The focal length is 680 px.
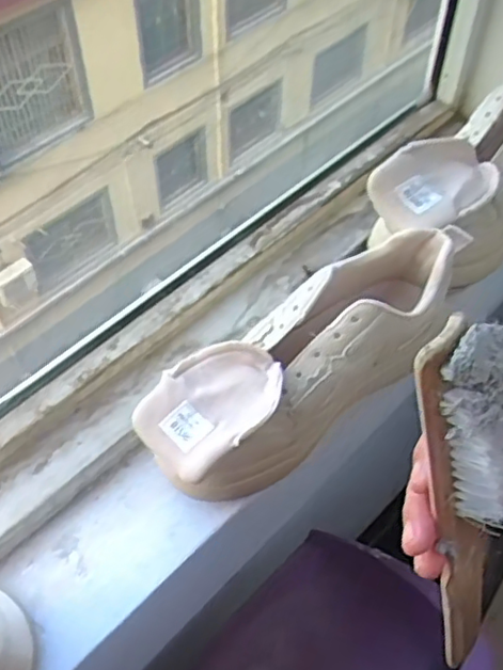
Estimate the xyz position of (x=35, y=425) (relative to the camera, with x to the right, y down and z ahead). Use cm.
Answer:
(-15.2, 6.4, 46.5)

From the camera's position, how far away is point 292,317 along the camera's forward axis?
1.539 ft

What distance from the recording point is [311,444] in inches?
18.61

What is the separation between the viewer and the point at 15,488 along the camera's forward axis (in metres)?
0.448

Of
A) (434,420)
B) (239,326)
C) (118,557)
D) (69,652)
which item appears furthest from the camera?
(239,326)

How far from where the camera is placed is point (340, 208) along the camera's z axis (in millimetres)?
634

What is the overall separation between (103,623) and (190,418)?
0.469 feet

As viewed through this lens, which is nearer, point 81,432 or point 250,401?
point 250,401

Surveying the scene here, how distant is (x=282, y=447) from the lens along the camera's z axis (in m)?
0.457

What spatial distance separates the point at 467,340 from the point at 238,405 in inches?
7.87

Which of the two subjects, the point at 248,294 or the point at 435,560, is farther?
the point at 248,294

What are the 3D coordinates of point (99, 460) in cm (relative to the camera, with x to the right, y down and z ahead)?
(-10.9, 9.0, 47.3)

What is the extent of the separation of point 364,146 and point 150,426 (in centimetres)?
38.0

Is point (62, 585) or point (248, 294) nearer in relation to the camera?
point (62, 585)

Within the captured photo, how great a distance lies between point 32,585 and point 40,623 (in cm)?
2.7

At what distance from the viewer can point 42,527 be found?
453 millimetres

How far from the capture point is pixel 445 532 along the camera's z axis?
12.08 inches

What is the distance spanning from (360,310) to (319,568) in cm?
43.2

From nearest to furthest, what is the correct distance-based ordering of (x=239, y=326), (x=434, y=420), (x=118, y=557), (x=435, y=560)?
(x=434, y=420), (x=435, y=560), (x=118, y=557), (x=239, y=326)

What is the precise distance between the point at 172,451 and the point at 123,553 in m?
0.085

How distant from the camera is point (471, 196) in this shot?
54.1 cm

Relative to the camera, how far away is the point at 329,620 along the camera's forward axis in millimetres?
736

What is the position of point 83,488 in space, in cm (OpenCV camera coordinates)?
(-12.0, 10.9, 46.8)
